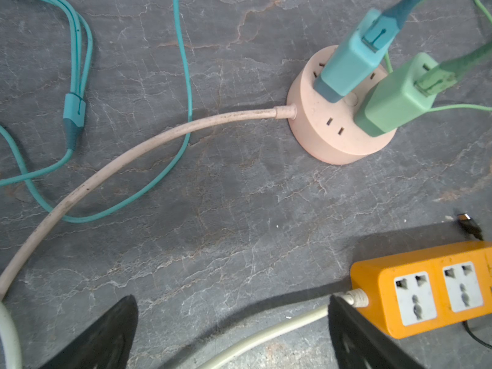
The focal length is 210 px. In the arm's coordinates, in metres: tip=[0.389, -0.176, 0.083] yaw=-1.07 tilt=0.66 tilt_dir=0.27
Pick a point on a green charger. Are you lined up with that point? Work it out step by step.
Green charger: pixel (396, 96)
Going straight down, the gripper lands at: (213, 271)
Error right in the picture ≈ 0.120 m
Error up in the picture ≈ 0.117 m
Picture right, in the arm's axes = (cos(yaw), sin(yaw)) = (cos(-1.07), sin(-1.07)) = (0.480, -0.877)
Picture up, in the arm's axes = (-sin(yaw), cos(yaw)) = (0.877, 0.480)
Move = error right * picture right + error up * picture up = 0.120 * (0.480, -0.877) + 0.117 * (0.877, 0.480) = (0.160, -0.049) m
Target = tip + move = (0.389, -0.176) + (0.160, -0.049) = (0.549, -0.225) m
Length of the move = sqrt(0.160^2 + (-0.049)^2) = 0.167 m
Lined up (within 0.02 m)? 0.167 >= 0.02, so no
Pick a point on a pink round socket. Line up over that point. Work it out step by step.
Pink round socket: pixel (339, 127)
Going straight down, the gripper lands at: (213, 271)
Error right in the picture ≈ 0.105 m
Error up in the picture ≈ 0.112 m
Picture right, in the arm's axes = (cos(yaw), sin(yaw)) = (cos(-1.07), sin(-1.07)) = (0.480, -0.877)
Picture up, in the arm's axes = (-sin(yaw), cos(yaw)) = (0.877, 0.480)
Move = error right * picture right + error up * picture up = 0.105 * (0.480, -0.877) + 0.112 * (0.877, 0.480) = (0.149, -0.038) m
Target = tip + move = (0.389, -0.176) + (0.149, -0.038) = (0.538, -0.214) m
Length of the move = sqrt(0.149^2 + (-0.038)^2) = 0.154 m
Already lined up (within 0.02 m)? 0.154 >= 0.02, so no
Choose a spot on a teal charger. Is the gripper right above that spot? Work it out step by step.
Teal charger: pixel (348, 61)
Going straight down, the gripper lands at: (213, 271)
Error right in the picture ≈ 0.086 m
Error up in the picture ≈ 0.140 m
Picture right, in the arm's axes = (cos(yaw), sin(yaw)) = (cos(-1.07), sin(-1.07)) = (0.480, -0.877)
Picture up, in the arm's axes = (-sin(yaw), cos(yaw)) = (0.877, 0.480)
Move = error right * picture right + error up * picture up = 0.086 * (0.480, -0.877) + 0.140 * (0.877, 0.480) = (0.164, -0.008) m
Target = tip + move = (0.389, -0.176) + (0.164, -0.008) = (0.553, -0.184) m
Length of the move = sqrt(0.164^2 + (-0.008)^2) = 0.164 m
Lined up (within 0.02 m)? 0.164 >= 0.02, so no
